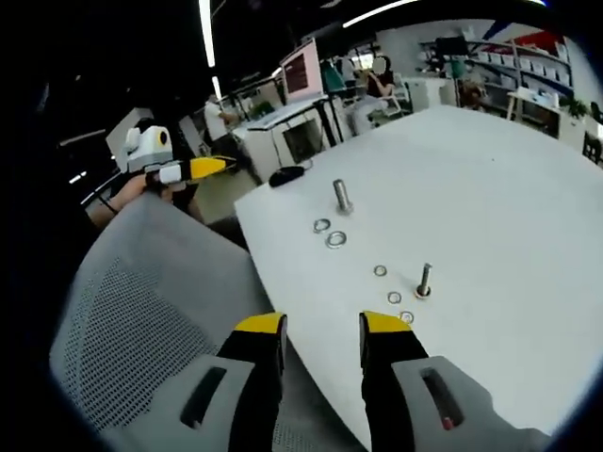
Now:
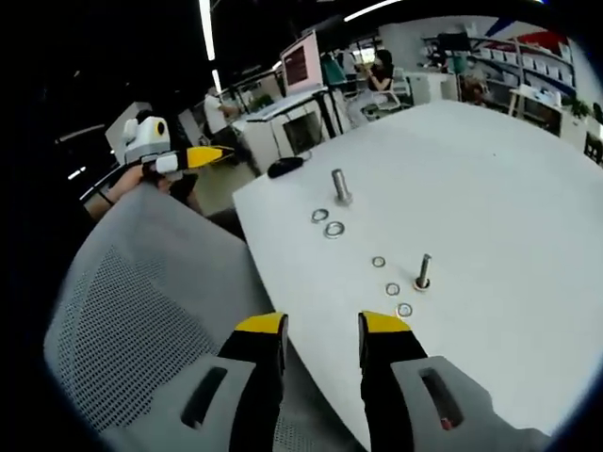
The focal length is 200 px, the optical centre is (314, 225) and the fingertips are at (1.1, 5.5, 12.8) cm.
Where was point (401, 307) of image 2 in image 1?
[403, 314]
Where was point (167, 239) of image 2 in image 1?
[170, 249]
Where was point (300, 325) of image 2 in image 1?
[299, 327]
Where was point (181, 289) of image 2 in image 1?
[184, 297]
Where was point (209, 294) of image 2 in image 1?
[213, 304]
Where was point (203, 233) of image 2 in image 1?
[205, 241]
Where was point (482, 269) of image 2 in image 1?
[482, 275]
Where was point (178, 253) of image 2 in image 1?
[181, 263]
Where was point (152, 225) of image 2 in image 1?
[155, 234]
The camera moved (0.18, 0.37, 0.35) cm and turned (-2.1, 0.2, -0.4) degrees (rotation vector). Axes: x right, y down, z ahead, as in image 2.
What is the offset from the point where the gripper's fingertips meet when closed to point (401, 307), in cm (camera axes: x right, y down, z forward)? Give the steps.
In image 1: (403, 314)
Lens distortion: too large to triangulate
Depth by eye ≈ 19.9 cm
Right of the camera ≈ 9.9 cm
Down from the camera ≈ 9.4 cm
Offset = (right, down, depth) - fingertips = (9.9, 9.4, 19.9) - (1.1, 5.5, 12.8) = (8.8, 3.9, 7.1) cm
Between the fingers? no
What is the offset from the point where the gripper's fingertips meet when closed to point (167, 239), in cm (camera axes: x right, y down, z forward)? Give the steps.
In image 1: (170, 249)
Lens distortion: too large to triangulate
Depth by eye ≈ 20.8 cm
Right of the camera ≈ -19.3 cm
Down from the camera ≈ 1.9 cm
Offset = (right, down, depth) - fingertips = (-19.3, 1.9, 20.8) - (1.1, 5.5, 12.8) = (-20.4, -3.6, 8.0) cm
Between the fingers? no
